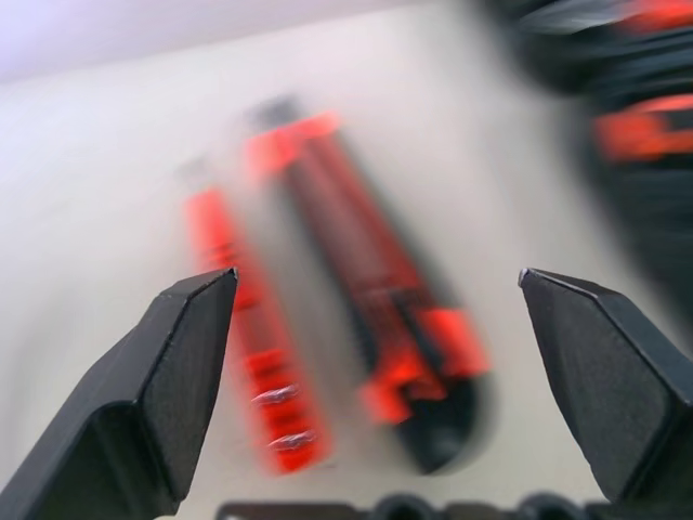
Input: Between the point at (288, 457) and the point at (192, 311), which is further from where the shot was taken?
Output: The point at (288, 457) is further.
Input: Between the point at (396, 452) and the point at (589, 411), which is further from where the shot was taken?
Output: The point at (396, 452) is further.
Input: Tell me how far into the scene the point at (592, 342) sits, measured from the camera. I need it in m.
Output: 0.074 meters or so.
Input: what depth is the point at (651, 475) at
I need it in m.
Output: About 0.062 meters from the camera.
